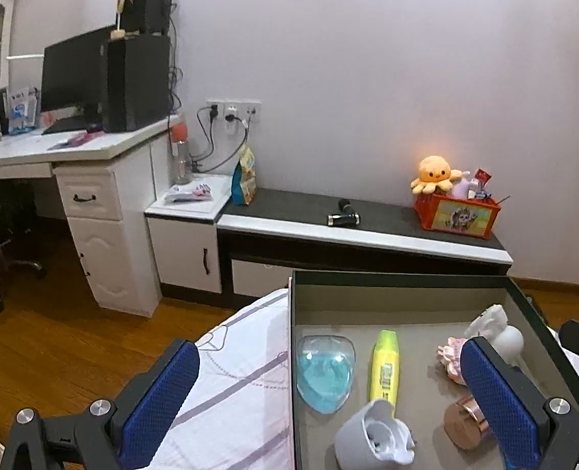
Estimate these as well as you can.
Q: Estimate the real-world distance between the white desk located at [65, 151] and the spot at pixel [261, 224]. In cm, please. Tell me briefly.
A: roughly 78.4 cm
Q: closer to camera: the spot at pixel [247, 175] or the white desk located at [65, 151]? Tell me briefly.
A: It looks like the white desk located at [65, 151] is nearer.
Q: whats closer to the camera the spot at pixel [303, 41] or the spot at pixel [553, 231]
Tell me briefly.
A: Pretty sure it's the spot at pixel [303, 41].
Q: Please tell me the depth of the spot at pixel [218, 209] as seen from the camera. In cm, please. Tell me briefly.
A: The depth is 115.3 cm.
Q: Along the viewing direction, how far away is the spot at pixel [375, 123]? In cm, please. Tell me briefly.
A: 122.6 cm.
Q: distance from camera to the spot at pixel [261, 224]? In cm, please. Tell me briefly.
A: The spot at pixel [261, 224] sits about 114.6 cm away.
